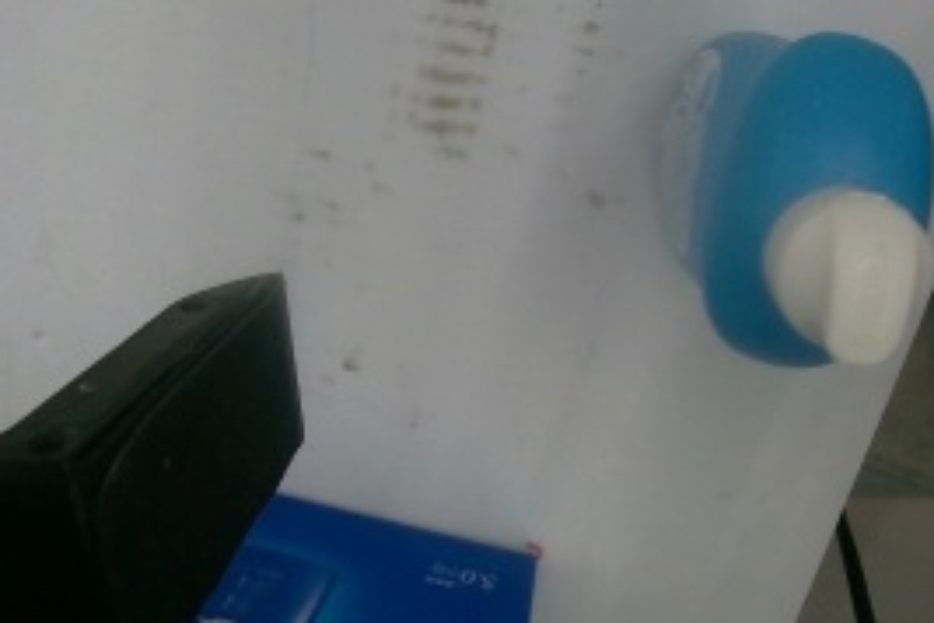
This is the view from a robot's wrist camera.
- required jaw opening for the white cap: 3.1 cm
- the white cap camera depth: 15.3 cm
